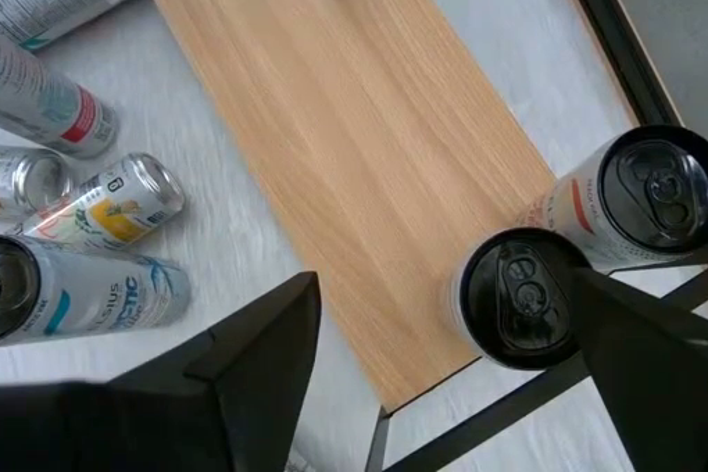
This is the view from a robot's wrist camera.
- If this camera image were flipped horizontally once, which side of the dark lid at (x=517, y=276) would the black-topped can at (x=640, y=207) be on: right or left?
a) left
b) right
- a
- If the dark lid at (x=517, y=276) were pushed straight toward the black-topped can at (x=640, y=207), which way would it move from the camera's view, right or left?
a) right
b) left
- a
